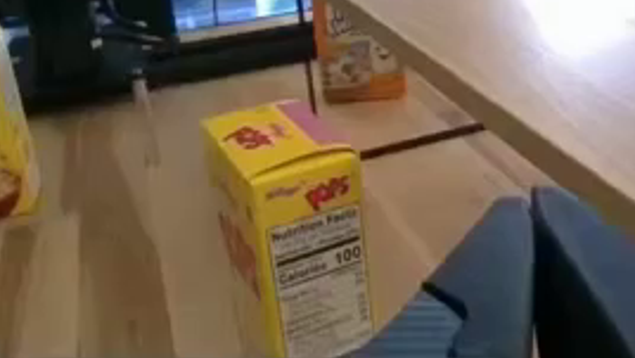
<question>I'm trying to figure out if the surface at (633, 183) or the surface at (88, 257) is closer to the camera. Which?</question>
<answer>I'd say the surface at (633, 183).</answer>
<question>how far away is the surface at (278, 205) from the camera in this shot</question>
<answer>I'd estimate 28.5 cm.</answer>
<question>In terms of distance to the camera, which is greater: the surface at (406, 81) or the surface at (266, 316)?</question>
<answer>The surface at (406, 81) is the farther one.</answer>
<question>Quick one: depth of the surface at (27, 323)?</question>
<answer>44.1 cm or so.</answer>
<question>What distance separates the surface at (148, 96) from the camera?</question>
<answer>Close to 72.2 cm.</answer>
